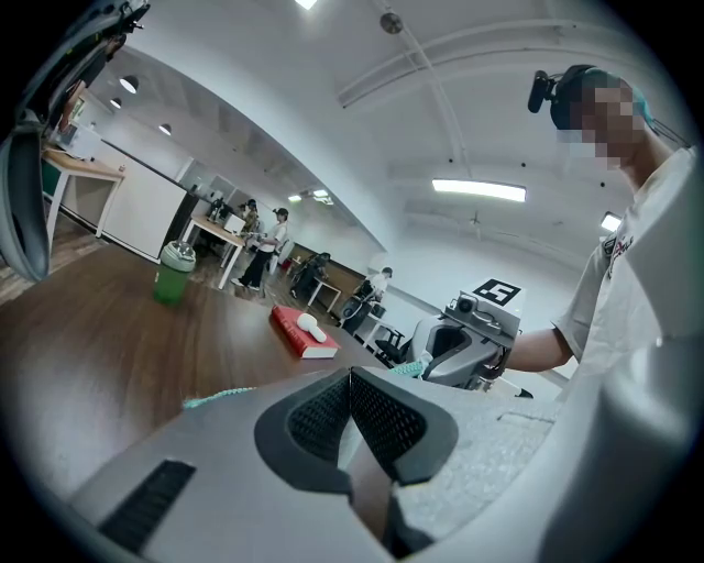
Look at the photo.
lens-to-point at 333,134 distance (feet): 7.0
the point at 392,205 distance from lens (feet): 11.4
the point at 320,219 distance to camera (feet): 18.1
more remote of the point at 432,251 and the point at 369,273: point at 369,273
